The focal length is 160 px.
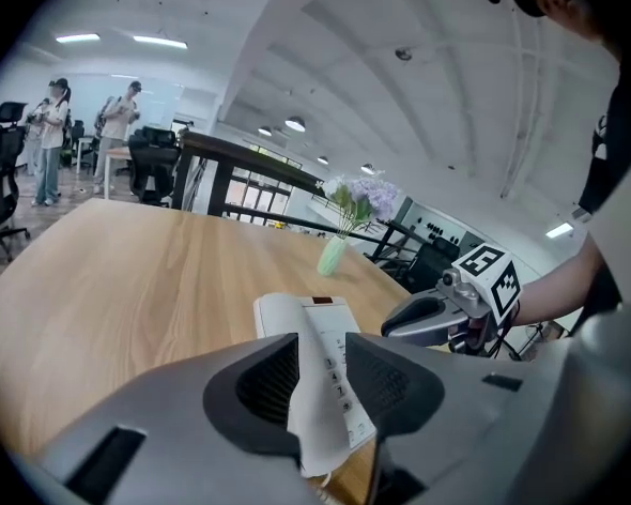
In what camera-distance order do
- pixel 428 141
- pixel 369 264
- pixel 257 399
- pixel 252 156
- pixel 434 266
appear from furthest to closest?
pixel 428 141
pixel 434 266
pixel 369 264
pixel 252 156
pixel 257 399

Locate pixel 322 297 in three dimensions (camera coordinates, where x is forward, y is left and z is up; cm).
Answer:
(25.9, -1.1, -7.5)

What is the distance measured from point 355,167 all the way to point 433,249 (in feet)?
18.336

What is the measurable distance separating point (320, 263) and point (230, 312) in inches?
11.70

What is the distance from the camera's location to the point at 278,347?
0.092m

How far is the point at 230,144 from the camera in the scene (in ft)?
1.560

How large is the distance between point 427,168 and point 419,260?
464.6 centimetres

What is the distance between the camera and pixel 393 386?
0.058 metres

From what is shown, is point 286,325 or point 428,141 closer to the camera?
point 286,325

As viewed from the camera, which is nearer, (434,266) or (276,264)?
(276,264)

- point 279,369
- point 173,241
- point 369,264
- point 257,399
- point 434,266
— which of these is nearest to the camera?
point 257,399

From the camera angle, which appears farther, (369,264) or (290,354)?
(369,264)

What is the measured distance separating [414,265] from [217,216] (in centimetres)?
221.3

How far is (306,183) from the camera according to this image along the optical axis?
711 millimetres

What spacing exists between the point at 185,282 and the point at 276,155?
22.718ft

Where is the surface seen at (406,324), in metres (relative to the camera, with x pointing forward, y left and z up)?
(0.180, -0.117, -0.093)

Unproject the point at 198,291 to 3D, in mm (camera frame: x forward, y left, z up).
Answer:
(244, 204, -67)

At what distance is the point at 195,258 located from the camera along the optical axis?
12.21 inches

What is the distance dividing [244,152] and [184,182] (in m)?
0.241

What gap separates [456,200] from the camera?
4.135 metres

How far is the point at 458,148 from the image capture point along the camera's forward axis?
292.2cm

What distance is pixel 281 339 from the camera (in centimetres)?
10.0

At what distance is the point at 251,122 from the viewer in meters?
4.546
